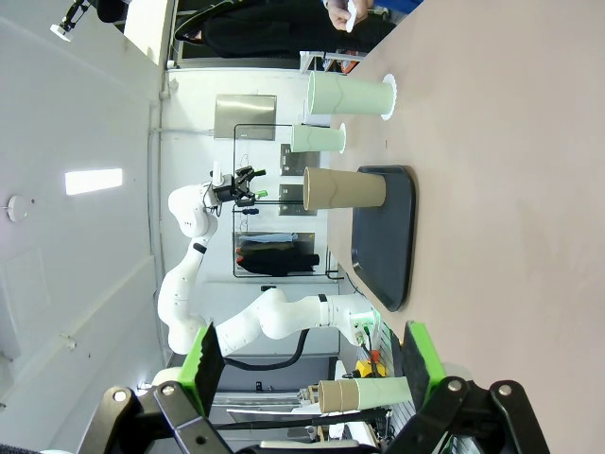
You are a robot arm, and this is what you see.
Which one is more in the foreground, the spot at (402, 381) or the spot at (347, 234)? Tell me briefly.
The spot at (402, 381).

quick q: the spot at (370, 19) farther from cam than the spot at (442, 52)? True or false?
True

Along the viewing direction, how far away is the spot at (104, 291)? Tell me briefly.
Approximately 2.77 m.

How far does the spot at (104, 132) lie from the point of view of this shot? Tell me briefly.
About 2.66 m from the camera.

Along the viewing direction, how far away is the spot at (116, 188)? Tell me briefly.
3.04 m, roughly.

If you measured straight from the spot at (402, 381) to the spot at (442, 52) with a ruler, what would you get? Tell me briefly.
Approximately 0.77 m.

